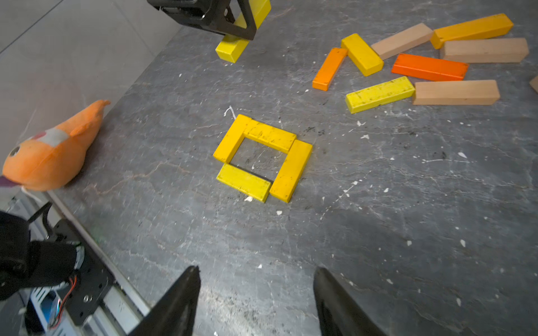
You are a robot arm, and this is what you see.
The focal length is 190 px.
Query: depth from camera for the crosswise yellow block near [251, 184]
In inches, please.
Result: 11.3 inches
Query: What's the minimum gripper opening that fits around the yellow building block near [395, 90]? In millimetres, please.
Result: 31 millimetres
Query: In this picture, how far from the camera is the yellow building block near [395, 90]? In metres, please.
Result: 0.287 metres
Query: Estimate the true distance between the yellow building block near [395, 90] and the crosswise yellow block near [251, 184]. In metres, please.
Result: 0.259 metres
